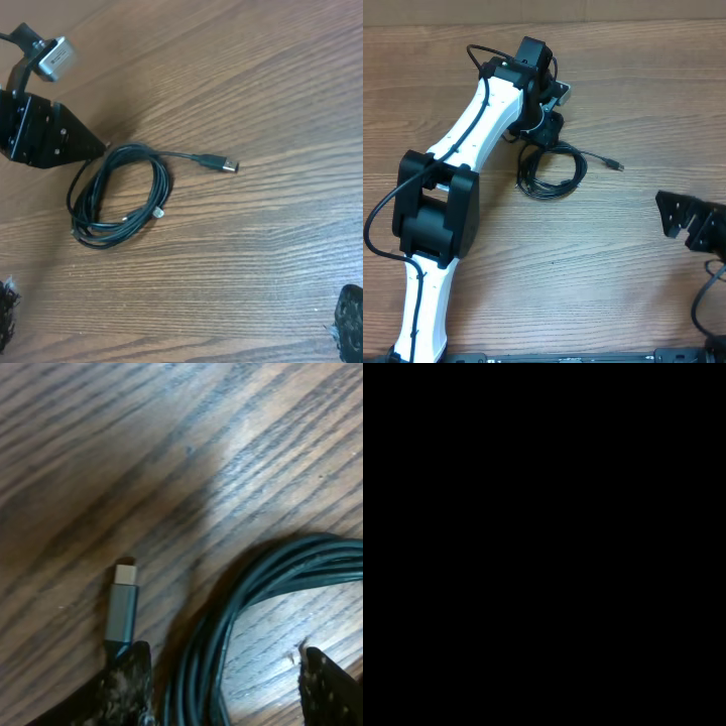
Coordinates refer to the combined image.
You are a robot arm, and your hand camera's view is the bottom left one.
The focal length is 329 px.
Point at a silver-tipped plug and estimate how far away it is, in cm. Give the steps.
Position in the image: (122, 600)
Edges: (108, 610), (135, 614)
Span in pixels = sqrt((135 - 108)^2 + (614 - 610)^2) = 27 px
Real span ≈ 1.0 cm
Depth = focal length * real span / span in pixels = 329 * 1.0 / 27 = 12.2 cm
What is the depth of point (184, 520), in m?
0.127
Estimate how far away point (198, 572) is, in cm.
13.3
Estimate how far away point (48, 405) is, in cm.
10.9
